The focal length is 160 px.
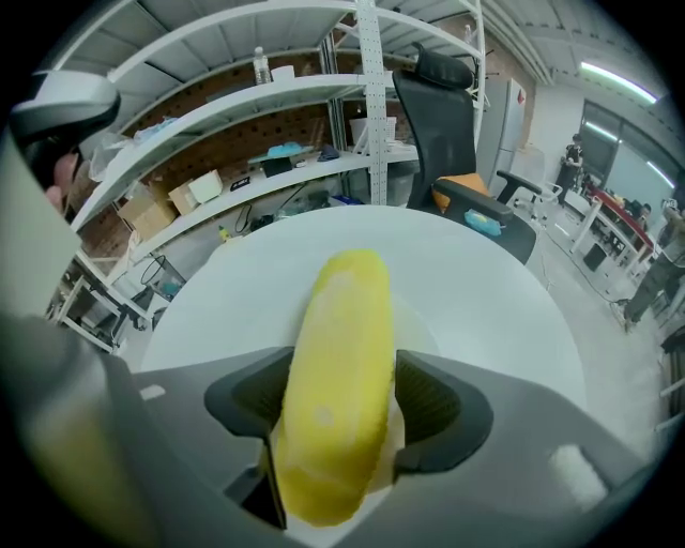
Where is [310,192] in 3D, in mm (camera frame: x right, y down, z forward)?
(-284, -661, 1253)

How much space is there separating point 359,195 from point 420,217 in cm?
131.7

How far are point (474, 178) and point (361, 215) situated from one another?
0.78 metres

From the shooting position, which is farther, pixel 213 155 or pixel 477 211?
pixel 213 155

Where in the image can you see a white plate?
(427, 335)

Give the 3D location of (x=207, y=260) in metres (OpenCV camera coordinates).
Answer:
(-1.029, -0.079, 0.989)

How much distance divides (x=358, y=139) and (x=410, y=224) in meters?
1.27

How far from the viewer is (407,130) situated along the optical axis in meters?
1.18

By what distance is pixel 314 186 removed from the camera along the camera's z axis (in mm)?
1238

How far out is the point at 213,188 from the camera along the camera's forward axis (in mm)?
614

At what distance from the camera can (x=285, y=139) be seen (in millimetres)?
981

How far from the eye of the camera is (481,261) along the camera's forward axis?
6.22 inches

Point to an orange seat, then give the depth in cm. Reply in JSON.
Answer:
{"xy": [468, 183], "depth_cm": 56.9}

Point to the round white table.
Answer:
(514, 311)

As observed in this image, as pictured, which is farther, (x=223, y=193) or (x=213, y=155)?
(x=213, y=155)

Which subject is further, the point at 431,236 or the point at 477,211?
the point at 477,211

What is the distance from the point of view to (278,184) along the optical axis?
2.231 ft

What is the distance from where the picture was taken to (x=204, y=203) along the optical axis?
636mm

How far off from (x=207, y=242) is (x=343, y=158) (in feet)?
4.24

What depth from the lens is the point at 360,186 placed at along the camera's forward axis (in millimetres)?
1373

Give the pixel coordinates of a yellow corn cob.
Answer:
(337, 397)
